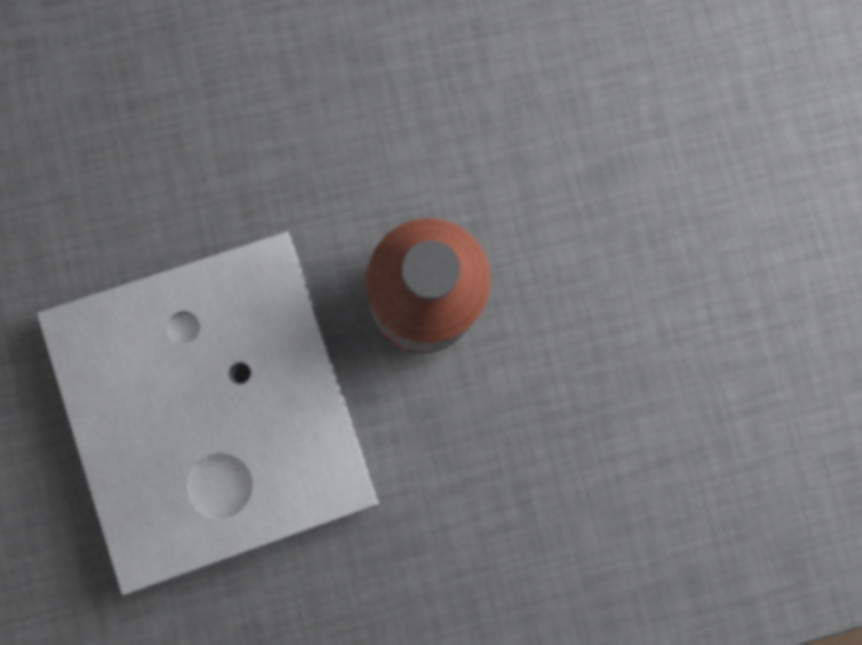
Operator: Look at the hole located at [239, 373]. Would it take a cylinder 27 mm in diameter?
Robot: no
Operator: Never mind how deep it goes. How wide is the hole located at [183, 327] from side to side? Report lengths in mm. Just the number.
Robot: 20
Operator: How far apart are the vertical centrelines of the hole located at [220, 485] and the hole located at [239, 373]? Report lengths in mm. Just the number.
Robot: 67
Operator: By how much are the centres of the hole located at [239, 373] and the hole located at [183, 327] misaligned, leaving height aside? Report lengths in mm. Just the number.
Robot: 44
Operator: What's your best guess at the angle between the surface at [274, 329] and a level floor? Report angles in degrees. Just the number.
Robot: 0
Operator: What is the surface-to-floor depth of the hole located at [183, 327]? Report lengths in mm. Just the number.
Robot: 12
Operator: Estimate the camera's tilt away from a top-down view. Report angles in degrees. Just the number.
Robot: 5
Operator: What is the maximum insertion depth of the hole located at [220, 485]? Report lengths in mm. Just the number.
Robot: 9
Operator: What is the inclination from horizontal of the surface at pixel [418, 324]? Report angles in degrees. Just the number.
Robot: 54
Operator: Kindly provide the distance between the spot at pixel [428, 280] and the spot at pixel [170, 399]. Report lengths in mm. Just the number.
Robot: 201
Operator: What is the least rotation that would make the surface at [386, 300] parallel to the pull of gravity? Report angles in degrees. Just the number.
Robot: 36
